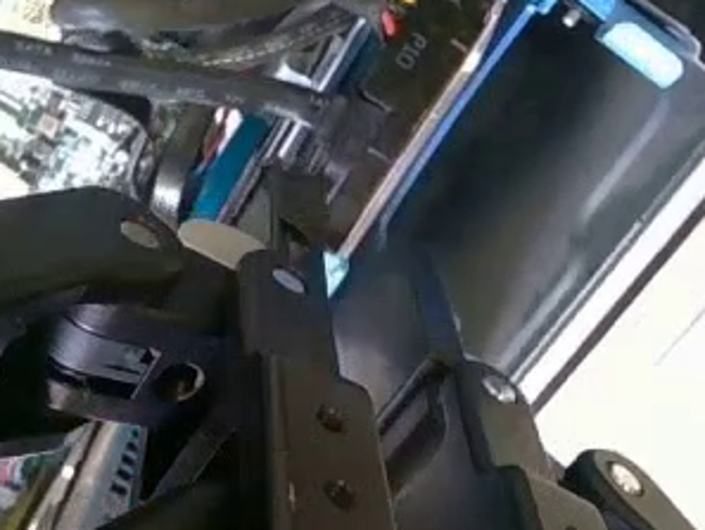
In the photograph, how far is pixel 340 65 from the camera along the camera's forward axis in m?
0.20

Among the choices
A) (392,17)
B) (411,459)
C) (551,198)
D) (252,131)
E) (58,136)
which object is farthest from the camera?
(58,136)

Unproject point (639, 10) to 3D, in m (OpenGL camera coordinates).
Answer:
(0.054, 0.048, -0.181)

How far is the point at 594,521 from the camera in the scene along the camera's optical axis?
9.6 centimetres

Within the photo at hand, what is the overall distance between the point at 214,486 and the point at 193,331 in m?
0.02

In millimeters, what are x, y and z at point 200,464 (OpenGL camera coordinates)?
(-17, -22, -105)

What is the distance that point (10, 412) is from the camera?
0.321 feet

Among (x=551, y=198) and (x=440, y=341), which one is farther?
(x=551, y=198)

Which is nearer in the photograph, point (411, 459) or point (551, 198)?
point (411, 459)

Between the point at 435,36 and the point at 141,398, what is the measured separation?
102 mm

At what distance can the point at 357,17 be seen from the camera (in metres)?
0.18

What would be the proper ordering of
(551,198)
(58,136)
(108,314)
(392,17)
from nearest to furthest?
(108,314) < (392,17) < (551,198) < (58,136)

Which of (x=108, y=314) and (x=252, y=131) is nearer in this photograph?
(x=108, y=314)

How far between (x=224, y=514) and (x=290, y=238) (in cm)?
6.0

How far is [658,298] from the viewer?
37.7 centimetres

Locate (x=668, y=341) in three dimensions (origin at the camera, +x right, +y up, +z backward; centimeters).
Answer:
(12.7, -3.1, -38.5)

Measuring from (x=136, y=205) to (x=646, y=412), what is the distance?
0.33 meters

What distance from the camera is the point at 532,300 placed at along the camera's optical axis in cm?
22.7

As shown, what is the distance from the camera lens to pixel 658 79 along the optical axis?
179 mm

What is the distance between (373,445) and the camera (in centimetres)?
9.2

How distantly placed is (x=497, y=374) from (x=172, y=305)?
0.05 m

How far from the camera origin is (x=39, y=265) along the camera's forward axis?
3.68 inches

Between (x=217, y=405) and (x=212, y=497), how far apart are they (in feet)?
0.08
